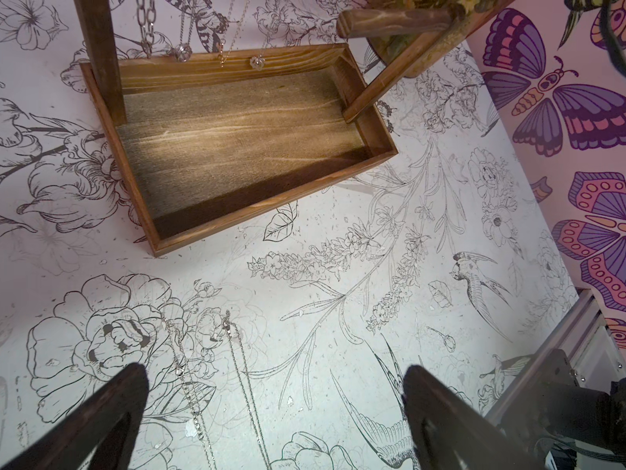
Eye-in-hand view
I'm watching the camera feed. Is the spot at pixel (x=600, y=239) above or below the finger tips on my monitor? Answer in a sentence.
In the picture, the spot at pixel (x=600, y=239) is above the finger tips.
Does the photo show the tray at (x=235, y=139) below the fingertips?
No.
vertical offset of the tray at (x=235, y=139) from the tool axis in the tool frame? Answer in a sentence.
The TCP, moving up or down in the gripper's frame to center on the tray at (x=235, y=139), needs to go 0.041 metres up.
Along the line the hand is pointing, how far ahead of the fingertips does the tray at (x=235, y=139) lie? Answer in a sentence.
The forward distance from the fingertips along the gripper's pointing direction to the tray at (x=235, y=139) is 0.231 metres.
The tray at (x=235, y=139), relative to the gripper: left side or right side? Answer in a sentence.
Compared with the jaws, the tray at (x=235, y=139) is off to the left.
